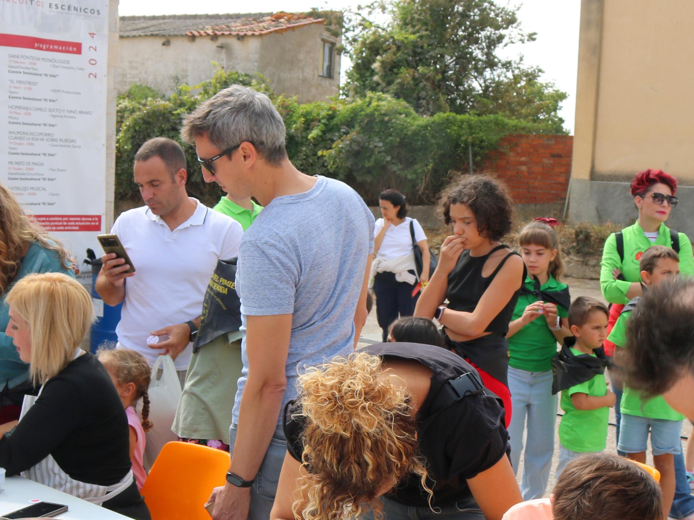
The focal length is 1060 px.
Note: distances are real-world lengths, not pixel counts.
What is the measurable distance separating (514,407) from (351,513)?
2878mm

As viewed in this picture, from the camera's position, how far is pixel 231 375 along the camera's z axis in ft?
13.0

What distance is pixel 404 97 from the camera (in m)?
25.0

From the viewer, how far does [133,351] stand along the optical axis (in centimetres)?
455

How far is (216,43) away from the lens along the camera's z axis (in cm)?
2435

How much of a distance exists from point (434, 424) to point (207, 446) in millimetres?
1715

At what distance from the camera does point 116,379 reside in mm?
4386

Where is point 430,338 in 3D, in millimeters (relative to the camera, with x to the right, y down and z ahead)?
(288, 269, 3623)

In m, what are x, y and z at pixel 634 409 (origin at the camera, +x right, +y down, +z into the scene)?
(1.34, 0.69, 4.85)

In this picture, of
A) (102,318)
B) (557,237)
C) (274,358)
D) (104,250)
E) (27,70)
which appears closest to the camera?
(274,358)

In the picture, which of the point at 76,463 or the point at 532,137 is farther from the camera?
the point at 532,137

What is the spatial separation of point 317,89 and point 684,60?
1097cm

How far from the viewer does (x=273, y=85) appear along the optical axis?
24.4 meters

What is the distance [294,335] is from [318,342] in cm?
7

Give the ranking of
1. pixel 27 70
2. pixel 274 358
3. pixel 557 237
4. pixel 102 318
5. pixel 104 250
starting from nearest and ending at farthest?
pixel 274 358 < pixel 104 250 < pixel 557 237 < pixel 102 318 < pixel 27 70

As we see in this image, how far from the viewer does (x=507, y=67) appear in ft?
85.7

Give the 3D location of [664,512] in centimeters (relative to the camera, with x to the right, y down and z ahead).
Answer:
(81, 64, 264)

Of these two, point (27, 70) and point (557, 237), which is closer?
point (557, 237)

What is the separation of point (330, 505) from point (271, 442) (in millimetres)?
727

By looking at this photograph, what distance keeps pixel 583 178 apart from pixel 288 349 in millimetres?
15477

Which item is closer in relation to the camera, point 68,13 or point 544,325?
point 544,325

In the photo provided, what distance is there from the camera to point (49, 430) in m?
3.42

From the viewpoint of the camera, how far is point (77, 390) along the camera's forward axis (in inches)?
137
